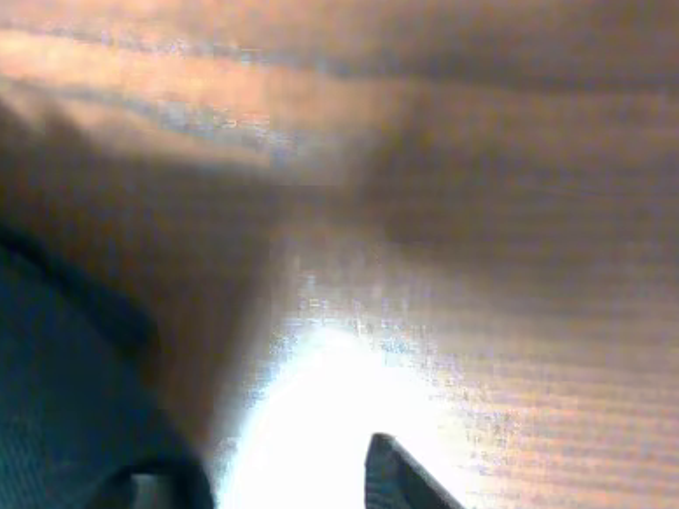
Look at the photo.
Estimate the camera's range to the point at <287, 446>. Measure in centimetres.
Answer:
approximately 14.9 centimetres
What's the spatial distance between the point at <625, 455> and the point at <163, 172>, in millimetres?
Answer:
approximately 135 millimetres
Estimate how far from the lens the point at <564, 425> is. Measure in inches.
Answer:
approximately 5.7 inches
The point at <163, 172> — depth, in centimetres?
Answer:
approximately 14.4 centimetres
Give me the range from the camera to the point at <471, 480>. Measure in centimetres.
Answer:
approximately 14.8 centimetres
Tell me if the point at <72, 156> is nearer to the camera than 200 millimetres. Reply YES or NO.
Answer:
YES
